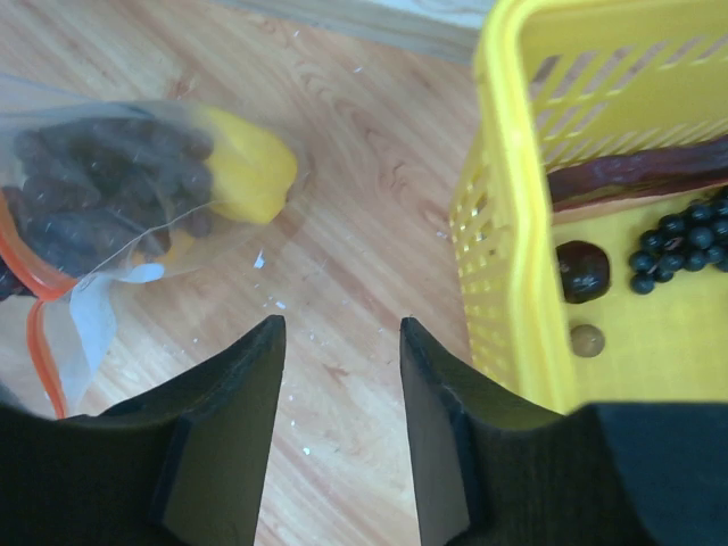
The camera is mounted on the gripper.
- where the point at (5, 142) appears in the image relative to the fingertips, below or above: above
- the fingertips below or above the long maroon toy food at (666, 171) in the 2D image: below
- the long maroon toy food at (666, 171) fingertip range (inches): 11
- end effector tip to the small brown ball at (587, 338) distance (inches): 11
